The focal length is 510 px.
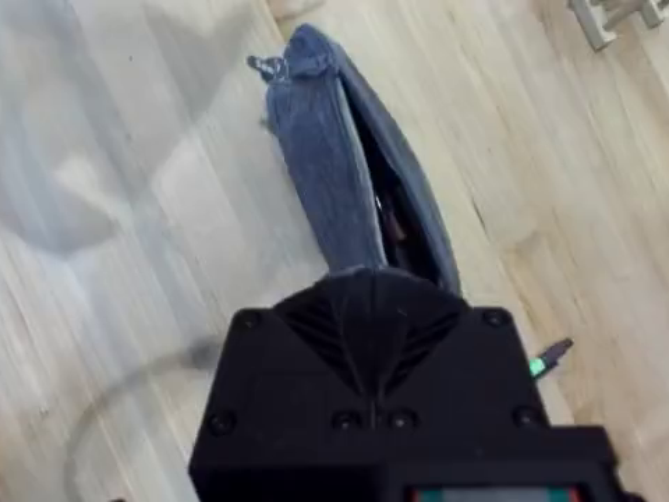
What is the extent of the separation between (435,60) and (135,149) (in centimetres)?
25.1

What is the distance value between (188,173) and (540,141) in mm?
294

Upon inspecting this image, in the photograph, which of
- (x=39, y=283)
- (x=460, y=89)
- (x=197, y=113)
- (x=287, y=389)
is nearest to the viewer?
(x=287, y=389)

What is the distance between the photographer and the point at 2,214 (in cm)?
36.5

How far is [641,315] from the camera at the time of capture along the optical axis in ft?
1.414

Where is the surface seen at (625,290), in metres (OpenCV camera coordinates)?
(0.254, 0.035, 0.431)

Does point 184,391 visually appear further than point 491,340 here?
Yes

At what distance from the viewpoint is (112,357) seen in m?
0.366

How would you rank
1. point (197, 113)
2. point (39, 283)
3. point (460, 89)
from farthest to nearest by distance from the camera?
point (460, 89)
point (197, 113)
point (39, 283)

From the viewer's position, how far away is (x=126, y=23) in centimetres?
39.1

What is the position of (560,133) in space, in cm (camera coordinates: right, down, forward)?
(20.0, -10.4, 43.7)

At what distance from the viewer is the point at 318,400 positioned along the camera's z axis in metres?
0.124

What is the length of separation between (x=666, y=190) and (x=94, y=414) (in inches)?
19.87

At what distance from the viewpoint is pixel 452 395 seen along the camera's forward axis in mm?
122

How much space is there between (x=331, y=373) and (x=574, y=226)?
367 millimetres

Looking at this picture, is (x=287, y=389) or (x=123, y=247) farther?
(x=123, y=247)

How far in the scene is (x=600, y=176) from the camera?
0.439 metres

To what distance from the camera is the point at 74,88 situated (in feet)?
1.250

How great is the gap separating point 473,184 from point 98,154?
289 millimetres

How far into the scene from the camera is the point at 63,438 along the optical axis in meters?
0.356

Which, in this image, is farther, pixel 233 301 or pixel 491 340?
pixel 233 301

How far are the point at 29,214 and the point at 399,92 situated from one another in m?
0.289

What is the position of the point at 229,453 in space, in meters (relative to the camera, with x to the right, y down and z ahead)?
(-0.022, 0.043, 0.110)
